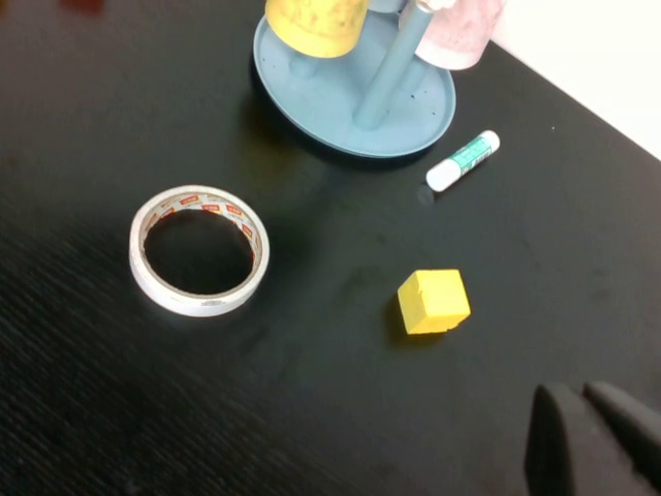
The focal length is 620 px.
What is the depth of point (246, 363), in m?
0.421
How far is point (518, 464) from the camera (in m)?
0.462
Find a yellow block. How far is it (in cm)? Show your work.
Position in the image: (432, 297)
Edge pixels: (400, 308), (464, 292)
Size in pixels = √((464 − 400)² + (308 − 292)²) = 66 px
Real size ≈ 5.0 cm
Depth = focal length × real size ÷ size in pixels = 620 × 5.0 ÷ 66 = 47.0 cm
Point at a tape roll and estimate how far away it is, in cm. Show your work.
Position in the image: (180, 198)
Edge pixels: (129, 251), (269, 251)
Size in pixels = 269 − 129 = 140 px
Real size ≈ 9.5 cm
Depth = focal length × real size ÷ size in pixels = 620 × 9.5 ÷ 140 = 42.1 cm
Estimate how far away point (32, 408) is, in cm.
35.9
